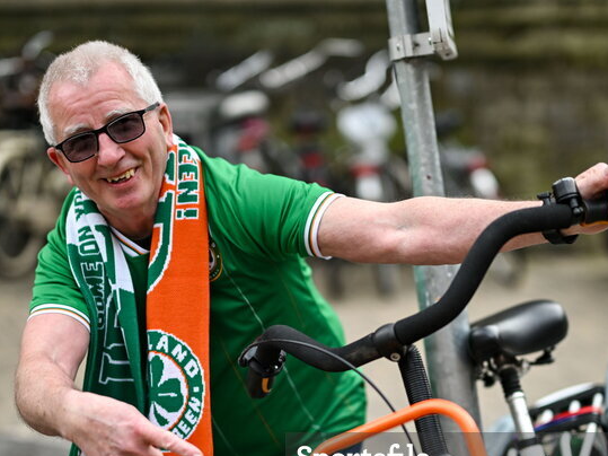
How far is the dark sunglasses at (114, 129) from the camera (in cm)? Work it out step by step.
Endpoints: (53, 148), (160, 105)
True size ≈ 16.8 cm
Size in the image = √((160 - 53)² + (148 - 105)²) = 115 px
Focal length ≈ 1600 px
Distance = focal length × true size / size in the image = 1600 × 16.8 / 115 = 233.7 cm
